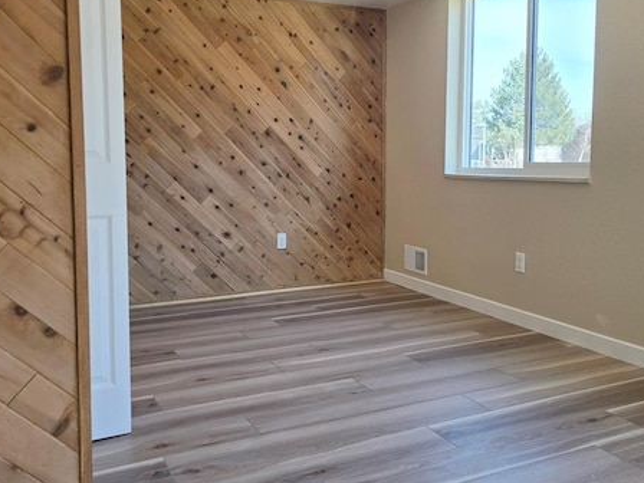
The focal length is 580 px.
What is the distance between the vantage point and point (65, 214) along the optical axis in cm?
127

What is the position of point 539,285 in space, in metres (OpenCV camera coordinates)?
(1.25, 0.25, 3.34)

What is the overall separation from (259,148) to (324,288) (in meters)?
1.17

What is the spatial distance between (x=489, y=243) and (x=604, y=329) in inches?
36.0

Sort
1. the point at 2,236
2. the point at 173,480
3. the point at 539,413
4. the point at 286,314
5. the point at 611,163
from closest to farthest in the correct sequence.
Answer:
the point at 2,236
the point at 173,480
the point at 539,413
the point at 611,163
the point at 286,314

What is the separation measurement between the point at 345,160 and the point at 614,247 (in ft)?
7.23

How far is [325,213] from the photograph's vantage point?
4.53 metres

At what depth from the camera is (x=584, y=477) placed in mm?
1811

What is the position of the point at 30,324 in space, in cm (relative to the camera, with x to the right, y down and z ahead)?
(-62, 18, 127)

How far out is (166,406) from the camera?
2.37 m

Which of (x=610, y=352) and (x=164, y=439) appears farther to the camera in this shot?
(x=610, y=352)

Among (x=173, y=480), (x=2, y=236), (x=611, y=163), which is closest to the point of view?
(x=2, y=236)

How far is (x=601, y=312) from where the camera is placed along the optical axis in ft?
9.79

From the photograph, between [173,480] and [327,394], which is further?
[327,394]

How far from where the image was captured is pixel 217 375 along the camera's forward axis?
2692 millimetres

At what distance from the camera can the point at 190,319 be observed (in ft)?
12.0

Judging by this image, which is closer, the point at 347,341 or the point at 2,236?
the point at 2,236

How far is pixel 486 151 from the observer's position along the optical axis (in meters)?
3.86

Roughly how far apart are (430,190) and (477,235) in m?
0.59

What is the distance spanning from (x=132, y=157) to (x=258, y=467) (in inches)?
101

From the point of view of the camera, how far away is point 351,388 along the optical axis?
253cm

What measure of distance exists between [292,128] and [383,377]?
226 cm

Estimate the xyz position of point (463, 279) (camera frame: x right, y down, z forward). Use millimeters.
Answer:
(953, 253, 3936)
